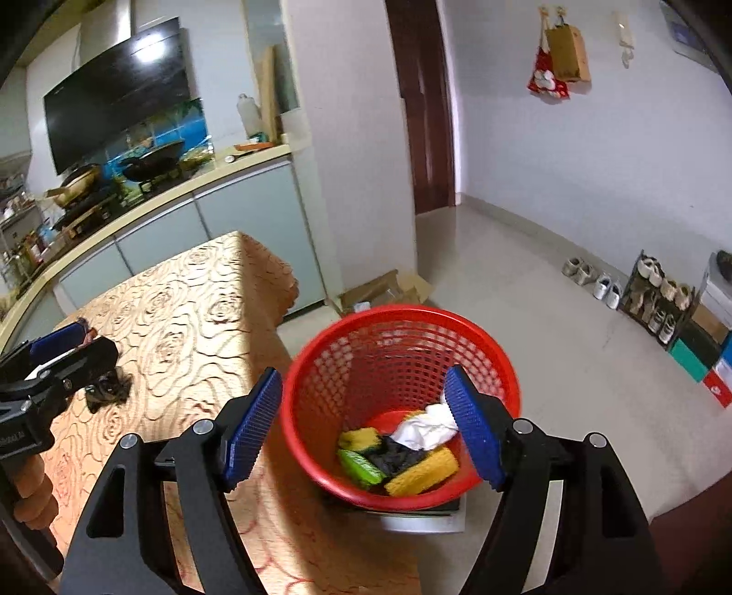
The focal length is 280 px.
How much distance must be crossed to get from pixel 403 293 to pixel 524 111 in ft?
4.665

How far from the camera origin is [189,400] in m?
0.229

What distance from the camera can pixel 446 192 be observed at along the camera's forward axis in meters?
2.065

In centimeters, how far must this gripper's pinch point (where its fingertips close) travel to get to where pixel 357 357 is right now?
18.7

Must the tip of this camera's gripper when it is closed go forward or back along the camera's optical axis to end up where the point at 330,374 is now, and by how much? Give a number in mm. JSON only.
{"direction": "forward", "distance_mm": 162}

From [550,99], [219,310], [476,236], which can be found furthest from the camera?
[476,236]

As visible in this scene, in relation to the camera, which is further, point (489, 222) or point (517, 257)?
point (489, 222)

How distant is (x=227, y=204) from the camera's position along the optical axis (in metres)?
0.891

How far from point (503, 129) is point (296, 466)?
6.618ft

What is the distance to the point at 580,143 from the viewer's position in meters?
1.006

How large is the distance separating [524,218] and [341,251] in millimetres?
1452

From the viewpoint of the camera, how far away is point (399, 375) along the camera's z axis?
1.144 feet

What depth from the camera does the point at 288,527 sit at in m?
0.141

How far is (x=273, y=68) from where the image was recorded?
27.33 inches

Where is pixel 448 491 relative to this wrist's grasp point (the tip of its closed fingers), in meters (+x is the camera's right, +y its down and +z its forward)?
(0.056, 0.091, 0.022)

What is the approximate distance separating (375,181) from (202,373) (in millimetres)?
760

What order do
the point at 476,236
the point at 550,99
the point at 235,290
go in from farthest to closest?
the point at 476,236 → the point at 550,99 → the point at 235,290

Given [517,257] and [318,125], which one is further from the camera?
[517,257]

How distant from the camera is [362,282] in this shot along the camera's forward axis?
1.036 m

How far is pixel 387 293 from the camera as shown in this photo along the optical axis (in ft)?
3.333

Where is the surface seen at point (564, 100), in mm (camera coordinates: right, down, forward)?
(1096, -1089, 935)

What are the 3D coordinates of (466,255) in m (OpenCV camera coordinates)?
(0.596, -0.262, 1.550)

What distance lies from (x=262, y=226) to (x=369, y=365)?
86.0 cm

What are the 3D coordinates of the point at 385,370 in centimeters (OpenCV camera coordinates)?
(2.7, 8.5, 34.0)

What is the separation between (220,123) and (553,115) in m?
1.819

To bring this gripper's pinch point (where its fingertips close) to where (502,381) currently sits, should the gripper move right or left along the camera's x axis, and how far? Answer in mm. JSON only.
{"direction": "right", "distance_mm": 122}

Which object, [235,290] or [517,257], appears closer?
[235,290]
